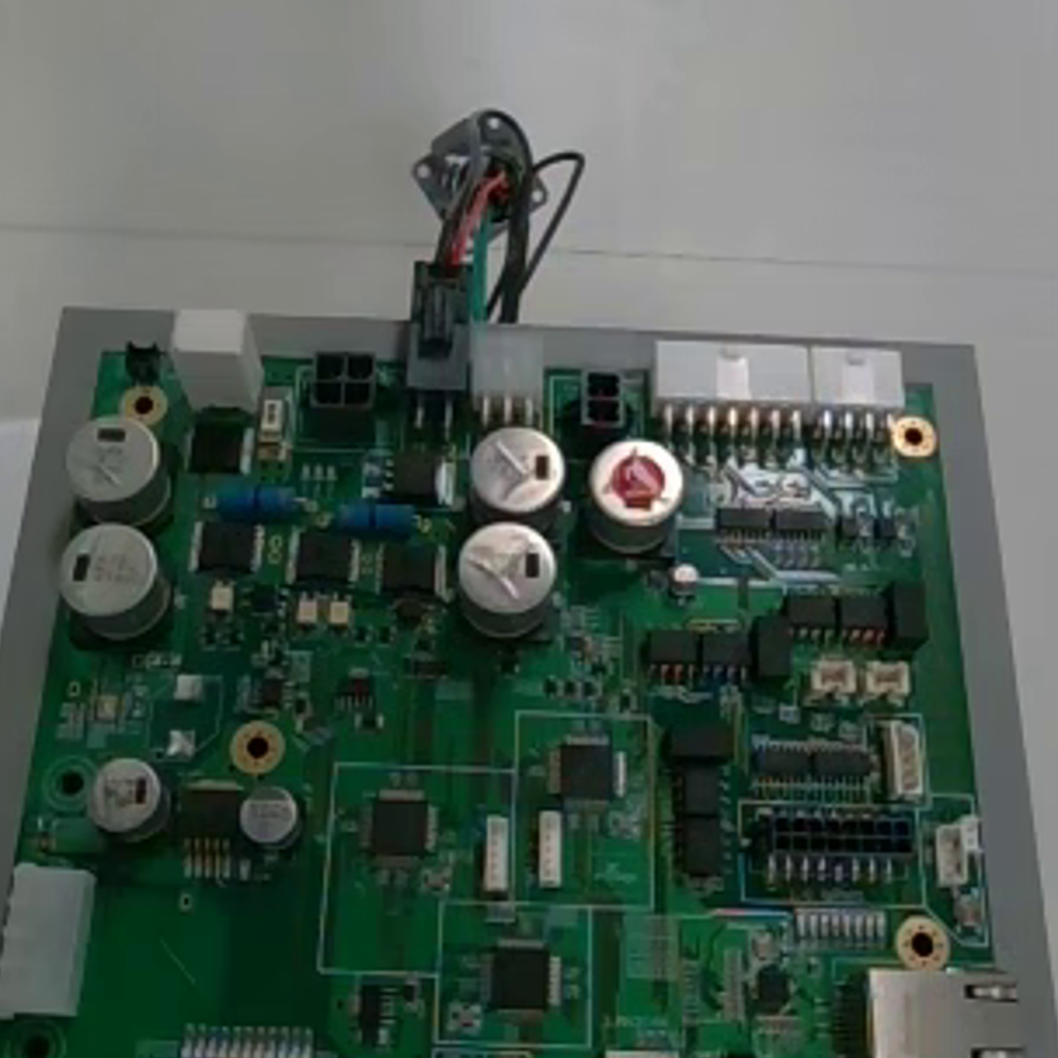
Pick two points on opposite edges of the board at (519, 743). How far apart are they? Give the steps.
True size ≈ 17.2 cm
Endpoints: (38, 721), (973, 764)
Size in the image = √((973 − 38)² + (764 − 721)²) = 936 px
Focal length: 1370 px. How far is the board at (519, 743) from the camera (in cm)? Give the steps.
Depth = focal length × true size / size in the image = 1370 × 17.2 / 936 = 25.2 cm
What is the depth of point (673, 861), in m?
0.243
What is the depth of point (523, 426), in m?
0.270
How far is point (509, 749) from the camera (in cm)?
25.1
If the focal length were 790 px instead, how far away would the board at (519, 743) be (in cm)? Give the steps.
Depth = focal length × true size / size in the image = 790 × 17.2 / 936 = 14.5 cm
